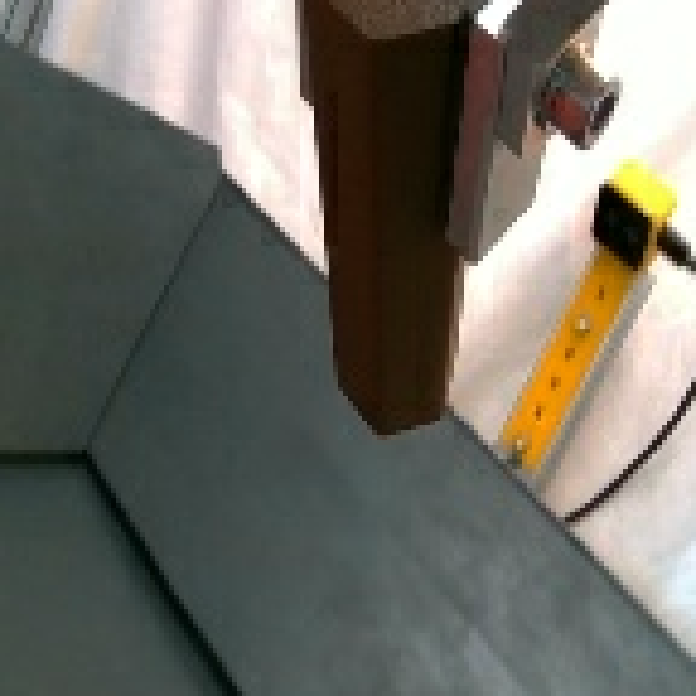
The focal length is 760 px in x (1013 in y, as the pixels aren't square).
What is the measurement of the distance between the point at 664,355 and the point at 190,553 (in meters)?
0.357

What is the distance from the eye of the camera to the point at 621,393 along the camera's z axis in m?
0.576

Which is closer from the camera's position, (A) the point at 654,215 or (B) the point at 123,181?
(A) the point at 654,215

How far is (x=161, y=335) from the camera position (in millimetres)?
571

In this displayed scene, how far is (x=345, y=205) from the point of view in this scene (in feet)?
0.447

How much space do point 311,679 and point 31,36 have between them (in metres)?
0.762

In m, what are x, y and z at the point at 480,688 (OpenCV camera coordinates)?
(0.076, 0.145, 0.438)

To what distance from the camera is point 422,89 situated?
115mm

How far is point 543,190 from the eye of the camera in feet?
2.023

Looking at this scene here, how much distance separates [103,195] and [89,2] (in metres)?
0.442

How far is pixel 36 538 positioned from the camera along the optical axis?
449 mm

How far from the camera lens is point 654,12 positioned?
1.915 feet

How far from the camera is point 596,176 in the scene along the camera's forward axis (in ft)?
1.960

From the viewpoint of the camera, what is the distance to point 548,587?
0.467 meters

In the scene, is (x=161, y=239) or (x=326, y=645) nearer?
(x=326, y=645)

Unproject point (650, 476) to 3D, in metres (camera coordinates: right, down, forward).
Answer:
(0.221, 0.070, 0.553)

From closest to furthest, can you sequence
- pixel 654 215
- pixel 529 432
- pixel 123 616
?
pixel 123 616 < pixel 654 215 < pixel 529 432

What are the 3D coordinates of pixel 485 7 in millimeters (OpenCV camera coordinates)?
(20, -36, 106)

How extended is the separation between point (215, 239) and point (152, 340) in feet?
0.285

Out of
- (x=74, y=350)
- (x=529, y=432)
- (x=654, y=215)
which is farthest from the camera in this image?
(x=529, y=432)

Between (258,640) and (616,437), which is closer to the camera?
(258,640)

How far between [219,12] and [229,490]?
45.5 cm

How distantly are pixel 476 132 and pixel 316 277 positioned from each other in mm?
486
